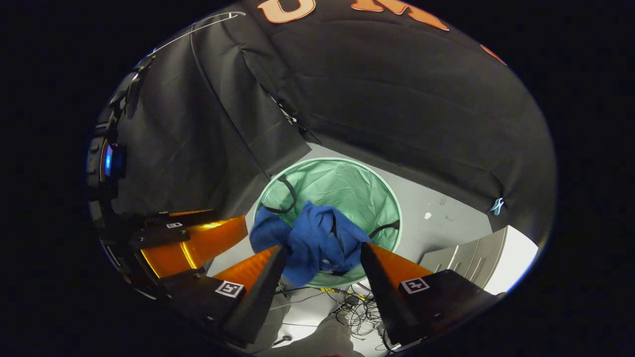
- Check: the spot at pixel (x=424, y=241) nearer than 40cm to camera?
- nope
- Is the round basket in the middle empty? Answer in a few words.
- No, it has blue cloth in it
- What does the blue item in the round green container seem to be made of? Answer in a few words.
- Soft fabric
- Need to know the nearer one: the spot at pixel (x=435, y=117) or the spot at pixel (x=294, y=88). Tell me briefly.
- The spot at pixel (x=435, y=117) is nearer the lens.
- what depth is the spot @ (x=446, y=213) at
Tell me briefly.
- 58.7cm.
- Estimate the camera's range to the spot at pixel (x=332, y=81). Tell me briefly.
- Looks like 50.6cm.
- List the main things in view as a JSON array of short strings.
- ["green round basket", "blue cloth", "orange-tipped gripper fingers", "black fabric with orange lettering", "tangled cables", "pale surface"]
